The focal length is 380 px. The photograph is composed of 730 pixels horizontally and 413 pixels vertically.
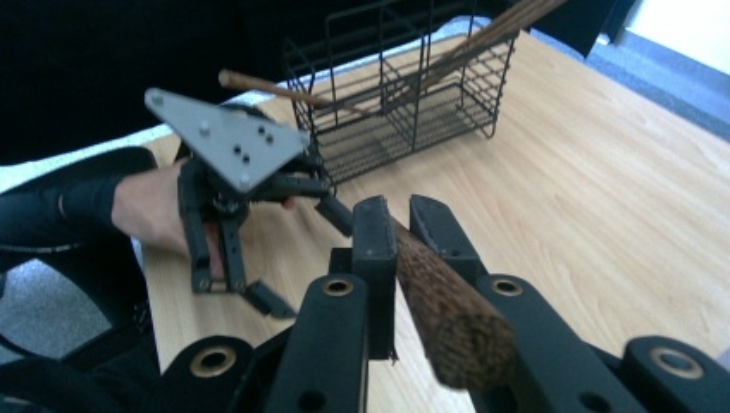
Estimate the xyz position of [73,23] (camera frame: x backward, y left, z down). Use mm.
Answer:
(-931, 729, -458)

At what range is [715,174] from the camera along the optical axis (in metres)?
0.380

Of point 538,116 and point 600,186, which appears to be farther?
point 538,116

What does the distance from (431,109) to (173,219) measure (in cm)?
32.9

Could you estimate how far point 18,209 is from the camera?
0.986 ft

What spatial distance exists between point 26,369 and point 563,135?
1.896 feet

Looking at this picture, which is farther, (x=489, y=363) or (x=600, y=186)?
(x=600, y=186)

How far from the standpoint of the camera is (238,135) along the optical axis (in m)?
0.223

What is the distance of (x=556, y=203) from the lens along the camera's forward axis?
36.9 centimetres

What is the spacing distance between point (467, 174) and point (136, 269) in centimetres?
43.2

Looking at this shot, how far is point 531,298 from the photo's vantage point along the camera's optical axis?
0.068 meters

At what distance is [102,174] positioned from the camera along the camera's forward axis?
40.8 cm

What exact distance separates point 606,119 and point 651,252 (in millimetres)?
189

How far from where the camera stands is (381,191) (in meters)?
0.395

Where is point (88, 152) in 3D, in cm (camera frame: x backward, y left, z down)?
(-137.6, 102.1, -19.9)

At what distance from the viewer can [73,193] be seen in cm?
29.1

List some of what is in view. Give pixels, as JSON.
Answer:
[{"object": "dark wooden stick", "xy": [436, 298]}]

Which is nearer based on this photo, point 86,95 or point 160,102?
point 160,102
